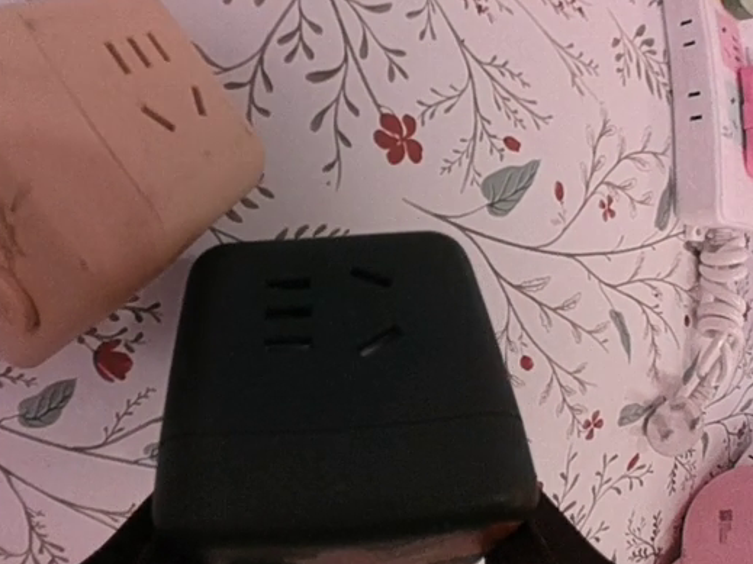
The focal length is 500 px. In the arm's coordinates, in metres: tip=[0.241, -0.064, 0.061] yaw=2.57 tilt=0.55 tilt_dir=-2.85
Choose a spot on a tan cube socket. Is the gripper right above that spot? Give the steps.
Tan cube socket: pixel (60, 154)
Where the gripper would land: (346, 490)
Gap right in the image ≈ -0.049 m
Gap up in the image ≈ 0.065 m
Image right, in the arm's axes = (cos(yaw), sin(yaw)) = (cos(2.57), sin(2.57)) = (-0.841, 0.541)
Image up, in the arm's axes = (-sin(yaw), cos(yaw)) = (-0.541, -0.841)
Move = gap right * image right + gap up * image up = -0.049 * (-0.841, 0.541) + 0.065 * (-0.541, -0.841) = (0.006, -0.081) m
Target = tip + move = (0.241, -0.064) + (0.006, -0.081) = (0.247, -0.145) m
Distance to move = sqrt(0.006^2 + (-0.081)^2) = 0.081 m
Lined up (within 0.02 m)? 0.081 >= 0.02, so no
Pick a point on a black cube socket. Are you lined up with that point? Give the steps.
Black cube socket: pixel (335, 386)
Where the gripper would land: (346, 490)
Gap right in the image ≈ -0.009 m
Gap up in the image ≈ 0.030 m
Image right, in the arm's axes = (cos(yaw), sin(yaw)) = (cos(2.57), sin(2.57)) = (-0.841, 0.541)
Image up, in the arm's axes = (-sin(yaw), cos(yaw)) = (-0.541, -0.841)
Move = gap right * image right + gap up * image up = -0.009 * (-0.841, 0.541) + 0.030 * (-0.541, -0.841) = (-0.009, -0.030) m
Target = tip + move = (0.241, -0.064) + (-0.009, -0.030) = (0.232, -0.094) m
Distance to move = sqrt((-0.009)^2 + (-0.030)^2) = 0.031 m
Lined up (within 0.02 m)? 0.031 >= 0.02, so no
